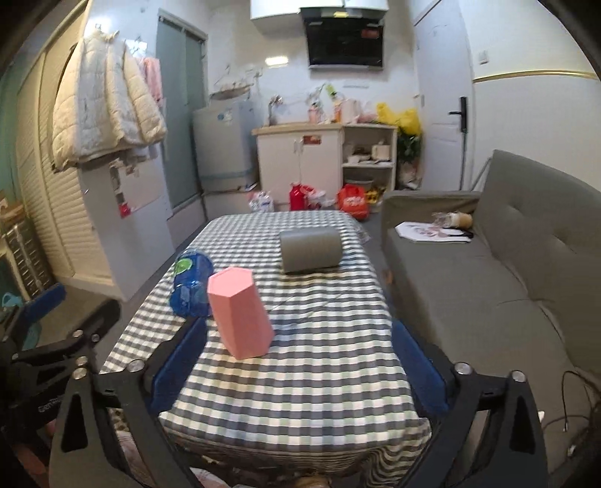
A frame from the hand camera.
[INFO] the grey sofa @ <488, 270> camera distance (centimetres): 66
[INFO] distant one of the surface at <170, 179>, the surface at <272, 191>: surface at <272, 191>
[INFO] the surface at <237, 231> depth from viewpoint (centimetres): 57
